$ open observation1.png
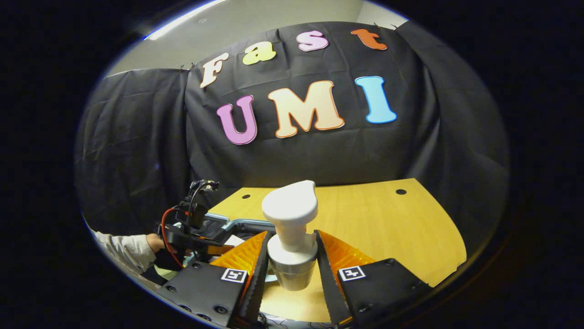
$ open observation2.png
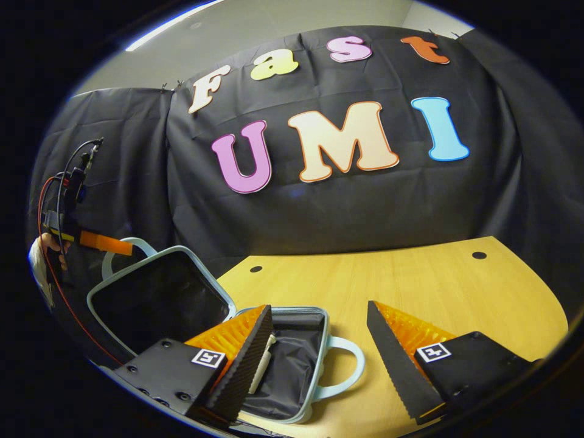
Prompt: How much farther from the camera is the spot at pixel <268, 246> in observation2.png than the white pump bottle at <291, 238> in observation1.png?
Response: 81.6 centimeters

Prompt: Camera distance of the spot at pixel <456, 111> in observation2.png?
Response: 43.5 centimeters

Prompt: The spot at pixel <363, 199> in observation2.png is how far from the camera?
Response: 67.6 centimeters

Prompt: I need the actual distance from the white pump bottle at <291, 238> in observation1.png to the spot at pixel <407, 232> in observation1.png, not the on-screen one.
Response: 48.3 centimeters

